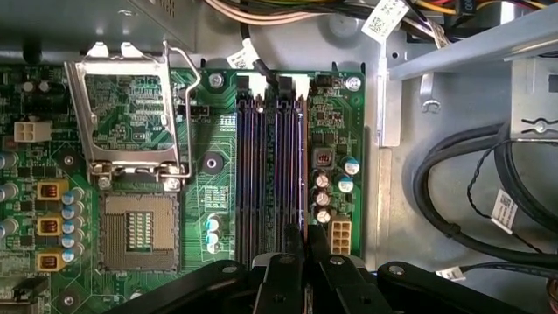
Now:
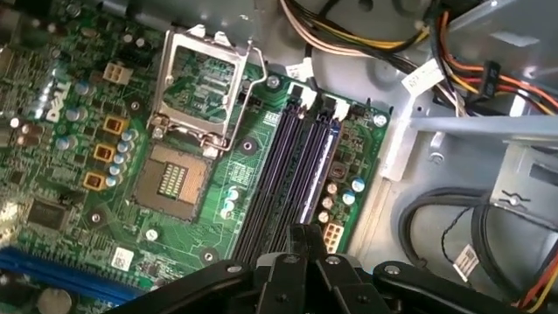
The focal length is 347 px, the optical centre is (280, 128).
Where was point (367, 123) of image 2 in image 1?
[340, 92]
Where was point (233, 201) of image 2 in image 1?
[216, 231]
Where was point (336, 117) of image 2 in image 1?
[299, 97]
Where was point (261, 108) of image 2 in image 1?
[210, 115]
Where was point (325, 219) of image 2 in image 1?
[327, 218]
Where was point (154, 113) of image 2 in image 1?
[90, 162]
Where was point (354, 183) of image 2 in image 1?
[347, 165]
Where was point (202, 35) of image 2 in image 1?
[106, 54]
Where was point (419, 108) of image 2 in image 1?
[394, 55]
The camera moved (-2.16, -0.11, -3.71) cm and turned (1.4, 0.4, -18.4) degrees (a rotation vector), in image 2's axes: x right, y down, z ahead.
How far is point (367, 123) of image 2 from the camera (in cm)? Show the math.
Match in image 1: (340, 92)
Lens distortion: small
Corrected for the turn = (340, 92) rotated by (-1.4, -0.4, 18.4) degrees = (344, 121)
Parallax in x = 344 - 367 = -23 px
Pixels from centre = 344 - 280 = 64 px
Depth = (focal length * move right - pixels from centre * move ahead) / parallax = (347 * (-2.16) - 64 * (-3.71)) / (-23) = (-749.52 - (-237.44)) / (-23) = -512.08 / (-23) = 22.3 cm
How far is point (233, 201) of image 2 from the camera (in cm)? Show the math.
Match in image 1: (216, 231)
Lens distortion: small
Corrected for the turn = (216, 231) rotated by (-1.4, -0.4, 18.4) degrees = (182, 214)
Parallax in x = 182 - 233 = -51 px
Pixels from centre = 182 - 280 = -98 px
Depth = (focal length * move right - pixels from centre * move ahead) / parallax = (347 * (-2.16) - (-98) * (-3.71)) / (-51) = (-749.52 - 363.58) / (-51) = -1113.1 / (-51) = 21.8 cm
